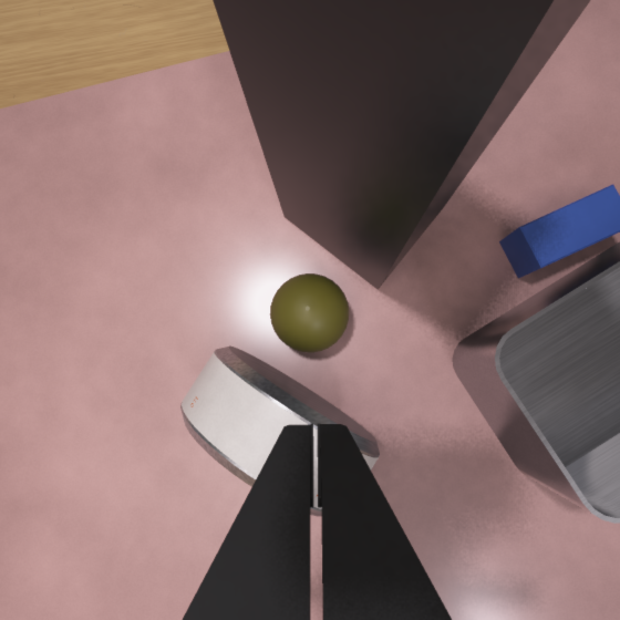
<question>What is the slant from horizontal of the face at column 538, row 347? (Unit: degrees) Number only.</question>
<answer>0</answer>
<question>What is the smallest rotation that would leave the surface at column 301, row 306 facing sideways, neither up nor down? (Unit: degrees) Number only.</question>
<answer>81</answer>
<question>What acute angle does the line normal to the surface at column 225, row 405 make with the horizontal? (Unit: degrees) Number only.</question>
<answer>60</answer>
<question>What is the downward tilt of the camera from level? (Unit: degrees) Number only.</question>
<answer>83</answer>
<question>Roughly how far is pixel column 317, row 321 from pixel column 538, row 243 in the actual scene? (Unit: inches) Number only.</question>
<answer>4</answer>
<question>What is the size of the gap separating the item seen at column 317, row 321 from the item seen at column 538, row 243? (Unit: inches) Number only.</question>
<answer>4</answer>
